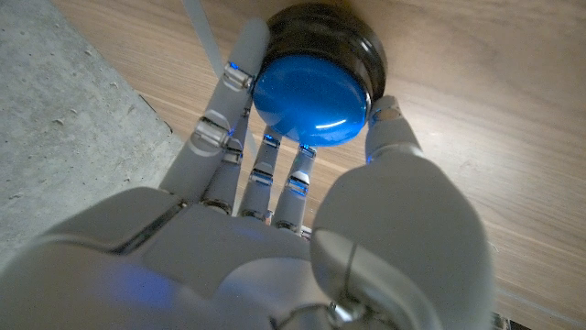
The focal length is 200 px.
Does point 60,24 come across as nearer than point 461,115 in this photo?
No

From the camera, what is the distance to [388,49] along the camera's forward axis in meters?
0.126

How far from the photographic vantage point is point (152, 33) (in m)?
0.207

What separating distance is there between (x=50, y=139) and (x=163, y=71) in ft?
0.592

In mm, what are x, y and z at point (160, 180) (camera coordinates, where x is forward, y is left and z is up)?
(472, 298, -22)

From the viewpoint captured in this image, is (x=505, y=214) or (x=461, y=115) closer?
(x=461, y=115)

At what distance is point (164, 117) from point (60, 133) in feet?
0.481

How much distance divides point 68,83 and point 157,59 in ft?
0.473

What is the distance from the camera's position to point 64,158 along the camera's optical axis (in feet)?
0.966

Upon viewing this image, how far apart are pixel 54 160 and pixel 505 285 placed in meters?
0.773

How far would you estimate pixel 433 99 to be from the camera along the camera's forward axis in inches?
5.55

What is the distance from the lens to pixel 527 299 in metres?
0.397

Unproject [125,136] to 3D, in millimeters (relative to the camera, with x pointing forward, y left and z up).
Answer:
(365, 294, 56)

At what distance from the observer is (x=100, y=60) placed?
0.295 metres

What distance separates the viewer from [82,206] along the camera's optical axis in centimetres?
33.8

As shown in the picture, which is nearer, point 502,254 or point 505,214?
point 505,214

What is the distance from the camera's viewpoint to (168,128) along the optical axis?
444mm

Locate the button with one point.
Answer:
(311, 87)
